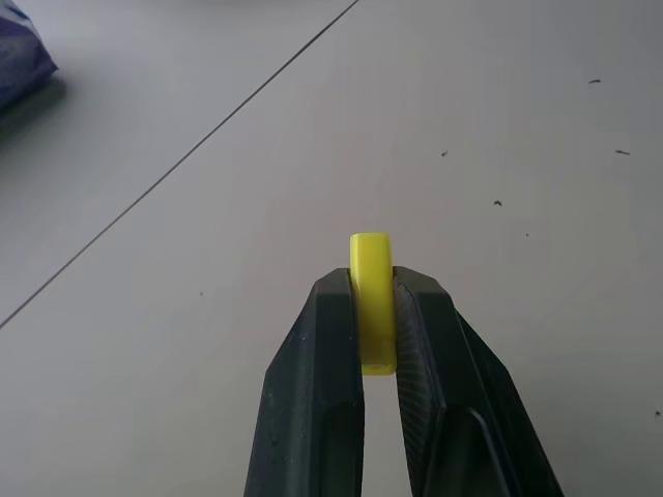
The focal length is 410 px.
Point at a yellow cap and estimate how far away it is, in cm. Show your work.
Location: (371, 301)
Opposite edges: (368, 233), (379, 375)
Span in the image = sqrt((379 - 368)**2 + (375 - 233)**2) = 142 px
Actual span ~ 3.2 cm
Depth = focal length * actual span / span in the image = 410 * 3.2 / 142 = 9.2 cm
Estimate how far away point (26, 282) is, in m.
0.17
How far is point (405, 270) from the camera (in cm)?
9.1
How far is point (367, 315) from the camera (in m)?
0.09
